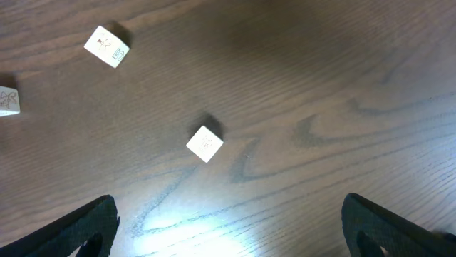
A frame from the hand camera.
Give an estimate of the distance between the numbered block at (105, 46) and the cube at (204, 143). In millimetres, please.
155 millimetres
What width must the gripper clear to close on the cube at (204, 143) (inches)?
1.2 inches
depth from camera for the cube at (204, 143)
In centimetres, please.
25.6 centimetres
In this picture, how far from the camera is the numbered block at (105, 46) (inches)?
10.1 inches
